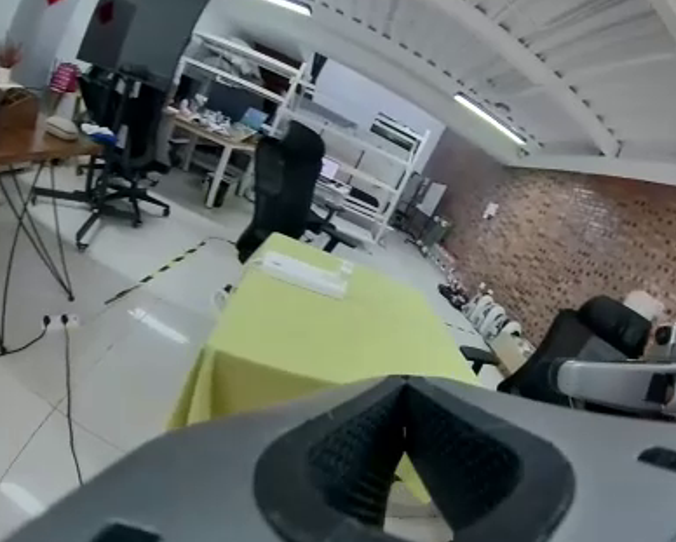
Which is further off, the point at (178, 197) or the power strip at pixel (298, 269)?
the point at (178, 197)
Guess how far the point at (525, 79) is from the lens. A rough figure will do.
2.0 metres
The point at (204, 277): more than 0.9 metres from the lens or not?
yes
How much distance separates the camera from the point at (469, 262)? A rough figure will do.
4.1 metres
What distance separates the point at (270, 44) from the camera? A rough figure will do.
4.2 metres
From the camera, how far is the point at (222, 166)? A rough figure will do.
2.6 metres
